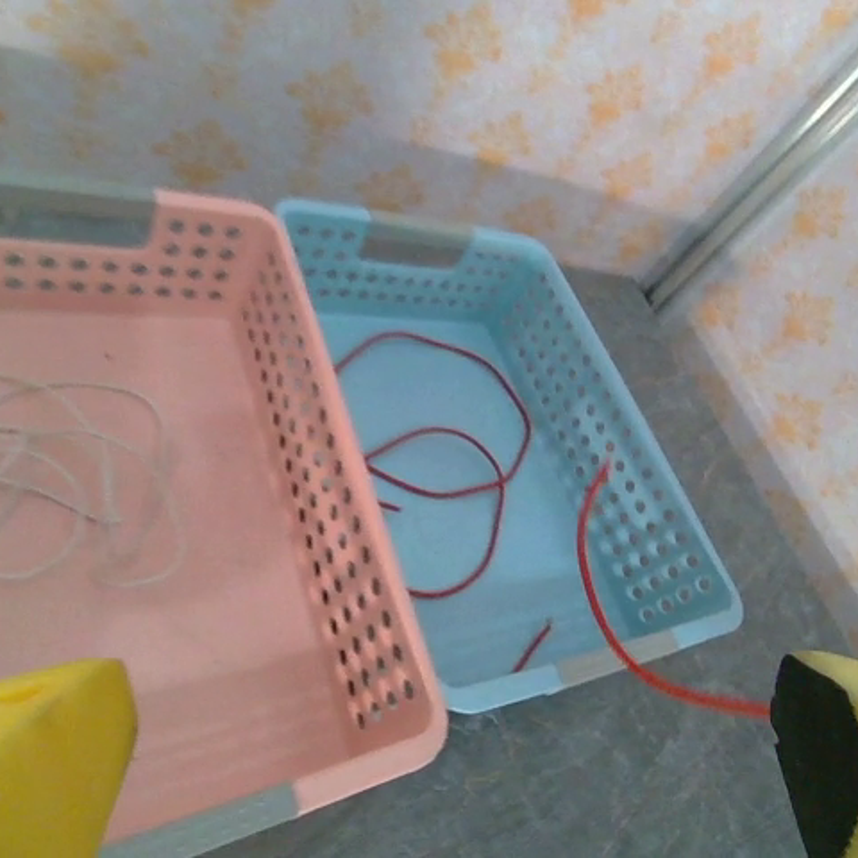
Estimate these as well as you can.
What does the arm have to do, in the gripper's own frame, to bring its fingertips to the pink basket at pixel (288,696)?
Left by 74 millimetres, then down by 181 millimetres, then forward by 169 millimetres
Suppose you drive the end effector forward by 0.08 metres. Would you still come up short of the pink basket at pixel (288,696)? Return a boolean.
True
